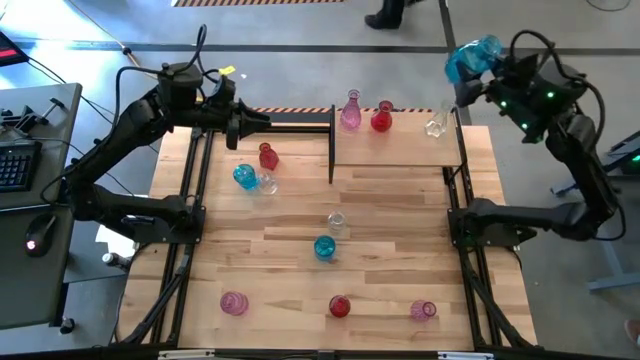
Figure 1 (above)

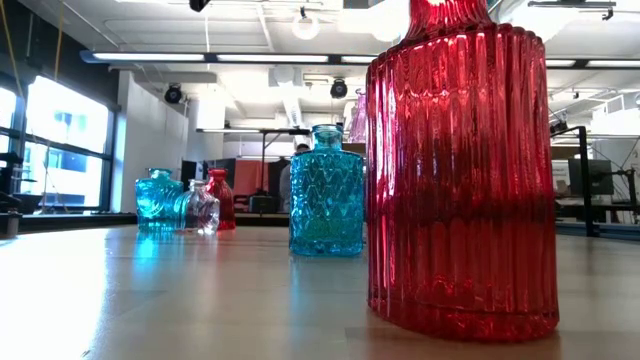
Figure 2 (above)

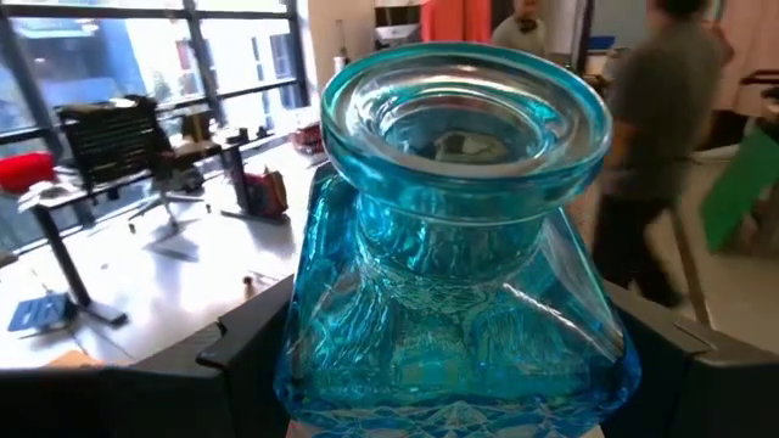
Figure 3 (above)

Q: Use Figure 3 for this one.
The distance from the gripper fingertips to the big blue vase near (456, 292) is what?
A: 3.7 centimeters
